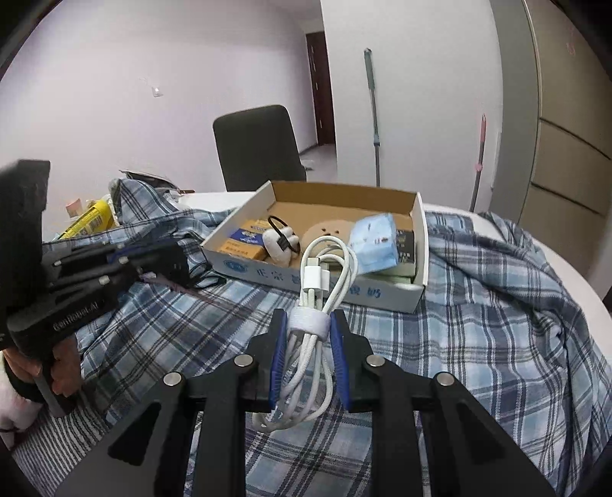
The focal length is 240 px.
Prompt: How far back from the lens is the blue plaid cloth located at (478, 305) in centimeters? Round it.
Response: Roughly 19 cm from the viewpoint.

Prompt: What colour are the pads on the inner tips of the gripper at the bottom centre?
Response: Blue

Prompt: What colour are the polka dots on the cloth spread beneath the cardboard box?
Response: The cloth has no polka dots; it has a plaid pattern.

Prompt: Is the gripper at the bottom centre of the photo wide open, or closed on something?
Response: It is closed on a bundled white cable.

